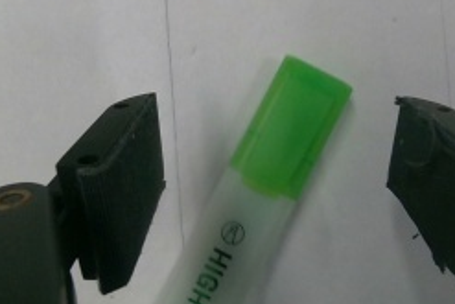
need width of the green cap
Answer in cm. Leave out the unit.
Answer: 2.2
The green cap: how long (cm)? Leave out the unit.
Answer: 4.1
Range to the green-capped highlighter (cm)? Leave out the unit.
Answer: 12.3
